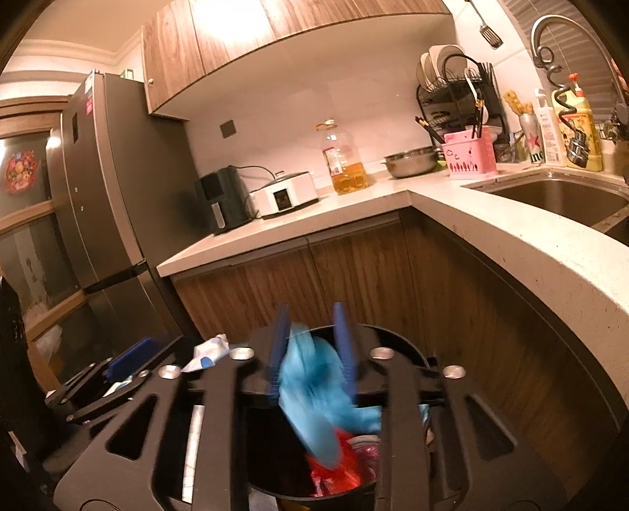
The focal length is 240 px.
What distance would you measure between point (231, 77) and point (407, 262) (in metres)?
1.130

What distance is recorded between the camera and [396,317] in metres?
0.798

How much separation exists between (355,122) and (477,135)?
0.768 metres

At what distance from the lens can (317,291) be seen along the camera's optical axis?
2.618 ft

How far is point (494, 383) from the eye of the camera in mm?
281

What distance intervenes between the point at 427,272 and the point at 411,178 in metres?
0.401

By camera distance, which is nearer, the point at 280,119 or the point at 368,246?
the point at 368,246

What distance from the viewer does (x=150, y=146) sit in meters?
0.893

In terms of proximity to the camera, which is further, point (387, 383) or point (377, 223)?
point (377, 223)

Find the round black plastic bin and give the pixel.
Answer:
(397,346)

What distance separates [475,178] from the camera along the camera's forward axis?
49.3 centimetres

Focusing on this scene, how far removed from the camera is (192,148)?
1241 mm

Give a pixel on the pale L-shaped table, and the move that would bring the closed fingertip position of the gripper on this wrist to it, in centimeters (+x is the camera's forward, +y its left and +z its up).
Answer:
(354, 208), offset (55.2, -12.3, 15.5)

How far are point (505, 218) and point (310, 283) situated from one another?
0.638m

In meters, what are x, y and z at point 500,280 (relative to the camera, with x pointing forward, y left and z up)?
(0.261, -0.270, -0.044)

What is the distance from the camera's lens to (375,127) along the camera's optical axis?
1.087 meters

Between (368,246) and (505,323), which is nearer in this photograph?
(505,323)

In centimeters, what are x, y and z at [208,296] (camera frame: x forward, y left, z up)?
(87.8, 41.1, -18.7)

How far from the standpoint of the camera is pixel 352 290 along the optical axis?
0.780m
